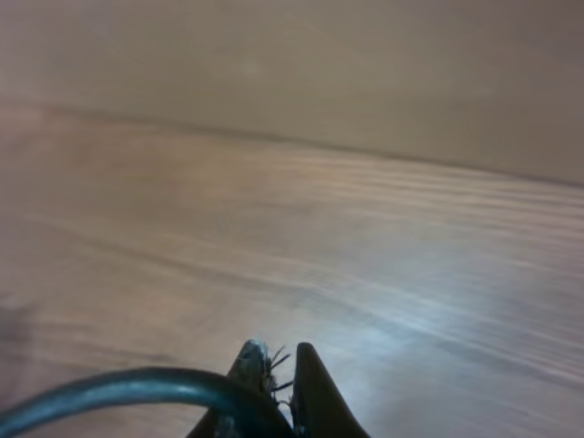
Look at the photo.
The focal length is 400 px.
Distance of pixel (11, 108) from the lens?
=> Roughly 59.1 cm.
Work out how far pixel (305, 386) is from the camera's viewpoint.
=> Roughly 7.0 cm.
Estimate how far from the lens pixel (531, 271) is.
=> Roughly 33.9 cm.
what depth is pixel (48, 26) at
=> Roughly 38.6 cm.
